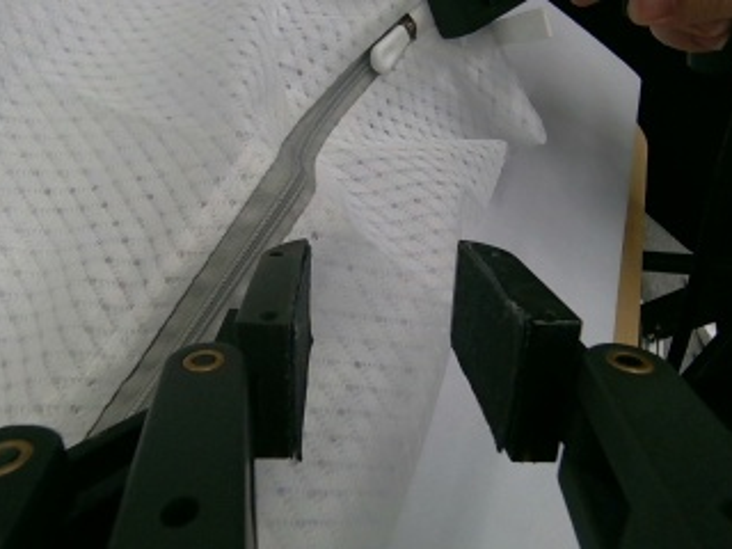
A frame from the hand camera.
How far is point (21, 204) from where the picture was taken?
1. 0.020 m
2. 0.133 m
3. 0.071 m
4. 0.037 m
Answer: 2
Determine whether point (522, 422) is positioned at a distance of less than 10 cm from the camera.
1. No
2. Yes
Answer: 2
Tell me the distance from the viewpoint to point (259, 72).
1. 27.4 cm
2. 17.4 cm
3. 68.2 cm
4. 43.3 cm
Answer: 2
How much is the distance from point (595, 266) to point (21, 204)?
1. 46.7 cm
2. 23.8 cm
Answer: 2
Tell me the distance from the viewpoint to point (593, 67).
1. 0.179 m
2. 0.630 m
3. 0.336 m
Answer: 3
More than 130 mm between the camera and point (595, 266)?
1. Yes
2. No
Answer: 1
